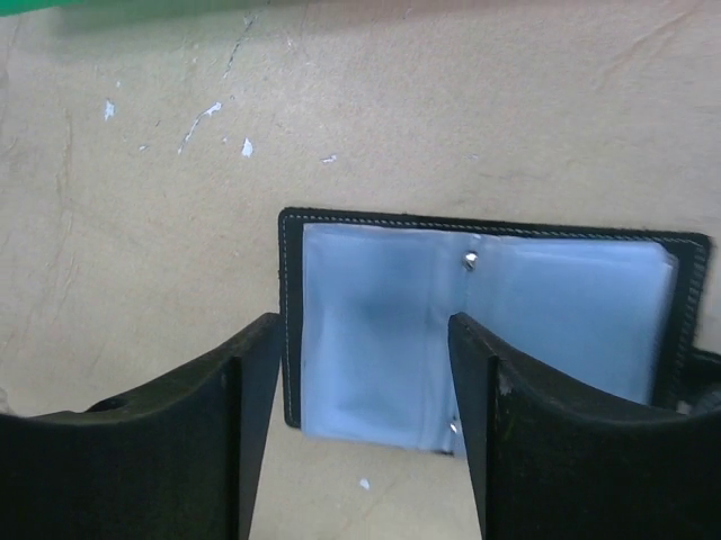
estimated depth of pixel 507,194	16.2cm.
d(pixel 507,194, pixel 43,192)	22.4cm.
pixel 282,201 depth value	18.7cm.
